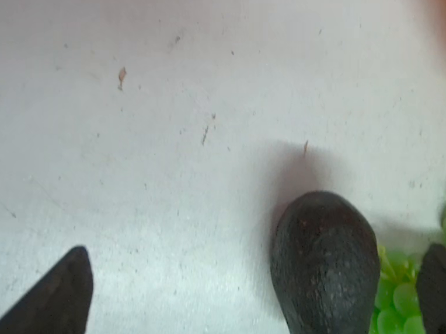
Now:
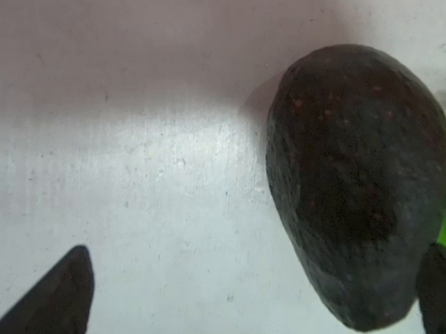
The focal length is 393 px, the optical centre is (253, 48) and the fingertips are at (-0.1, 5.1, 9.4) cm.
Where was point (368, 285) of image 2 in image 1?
out of view
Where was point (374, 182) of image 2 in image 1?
[342, 270]
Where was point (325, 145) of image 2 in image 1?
[318, 248]
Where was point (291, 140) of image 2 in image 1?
[299, 244]
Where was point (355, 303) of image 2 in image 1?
out of view
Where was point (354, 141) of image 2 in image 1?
[332, 247]
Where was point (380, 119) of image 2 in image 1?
[346, 235]
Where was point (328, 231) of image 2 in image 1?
[314, 302]
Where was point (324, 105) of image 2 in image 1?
[319, 225]
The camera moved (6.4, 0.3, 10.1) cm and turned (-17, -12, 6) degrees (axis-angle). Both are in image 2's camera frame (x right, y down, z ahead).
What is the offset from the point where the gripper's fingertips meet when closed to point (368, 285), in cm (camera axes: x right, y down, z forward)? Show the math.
Same point in image 1: out of view, so can't triangulate
Estimated depth ≈ 11.1 cm
Right of the camera ≈ 3.2 cm
Down from the camera ≈ 6.3 cm
Offset = (right, down, depth) - fingertips = (3.2, 6.3, 11.1) - (-0.1, 5.1, 9.4) = (3.3, 1.2, 1.7) cm
Between the fingers? no
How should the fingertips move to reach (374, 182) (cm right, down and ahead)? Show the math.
Same point in image 1: (342, 270)
Lens distortion: small
Without the rotation = (342, 270) rotated by (17, 12, -6) degrees = (436, 131)
Parallax in x = 436 - 374 = 62 px
Pixels from centre = 436 - 253 = 183 px
Depth = (focal length × move right - pixels from centre × move ahead) / parallax = (393 × 6.4 - 183 × 10.1) / 62 = (2515.2 - 1848.3) / 62 = 666.9 / 62 = 10.8 cm
Right of the camera ≈ 3.3 cm
Down from the camera ≈ 3.4 cm
Offset = (right, down, depth) - fingertips = (3.3, 3.4, 10.8) - (-0.1, 5.1, 9.4) = (3.4, -1.7, 1.4) cm
Between the fingers? no
